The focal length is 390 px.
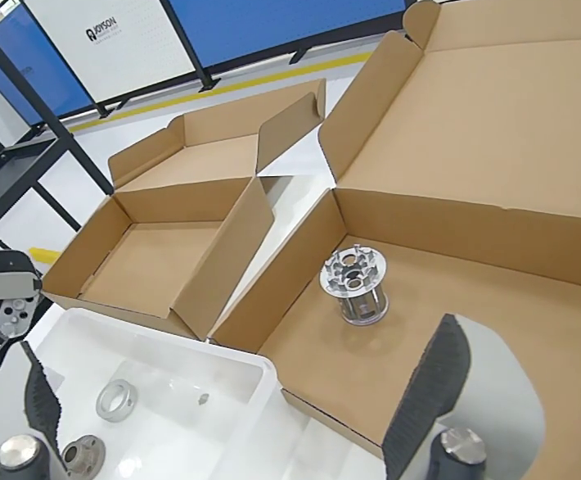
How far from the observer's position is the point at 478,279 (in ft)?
1.154

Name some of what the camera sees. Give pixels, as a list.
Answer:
- ring (116,399)

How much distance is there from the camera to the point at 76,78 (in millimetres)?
2957

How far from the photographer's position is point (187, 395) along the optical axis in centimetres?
38.3

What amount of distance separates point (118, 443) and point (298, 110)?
464 millimetres

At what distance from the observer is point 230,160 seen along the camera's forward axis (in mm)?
610

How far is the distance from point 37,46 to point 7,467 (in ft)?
12.202

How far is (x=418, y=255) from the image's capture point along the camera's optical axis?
0.397 metres

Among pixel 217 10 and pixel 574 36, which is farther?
pixel 217 10

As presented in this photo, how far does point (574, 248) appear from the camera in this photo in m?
0.299

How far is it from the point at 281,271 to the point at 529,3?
1.163ft

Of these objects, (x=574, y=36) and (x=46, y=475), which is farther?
(x=574, y=36)

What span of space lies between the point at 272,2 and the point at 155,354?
78.09 inches

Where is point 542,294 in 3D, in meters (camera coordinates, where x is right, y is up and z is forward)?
(0.198, -0.044, 0.319)

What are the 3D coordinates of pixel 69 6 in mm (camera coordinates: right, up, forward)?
(-1416, 1504, 2545)

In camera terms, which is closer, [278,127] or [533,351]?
[533,351]

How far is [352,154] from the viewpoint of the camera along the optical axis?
16.62 inches

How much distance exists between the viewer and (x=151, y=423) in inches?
14.86
